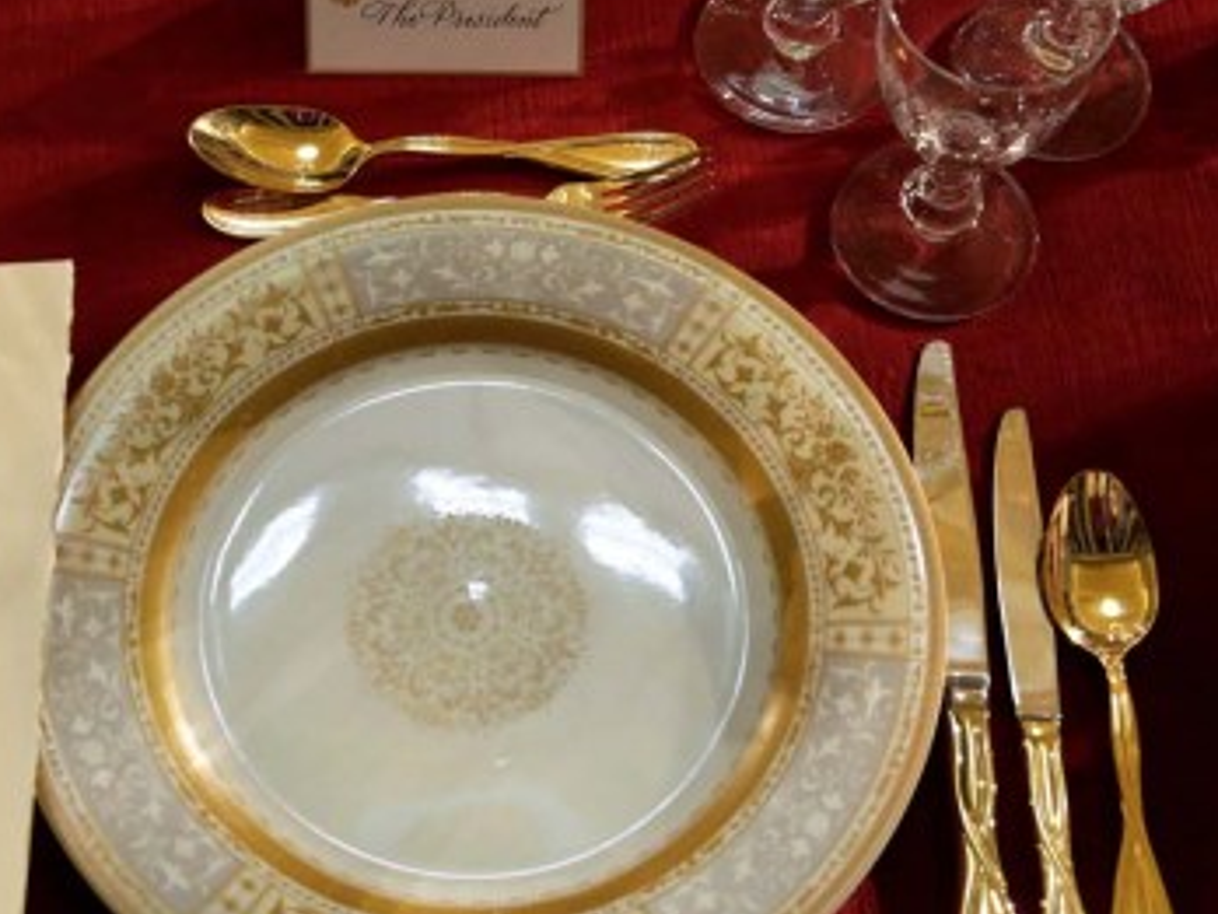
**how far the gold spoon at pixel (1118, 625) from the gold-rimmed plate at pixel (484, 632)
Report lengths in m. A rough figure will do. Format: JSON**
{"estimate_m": 0.22}

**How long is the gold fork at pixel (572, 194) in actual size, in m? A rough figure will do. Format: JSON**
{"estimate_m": 0.19}

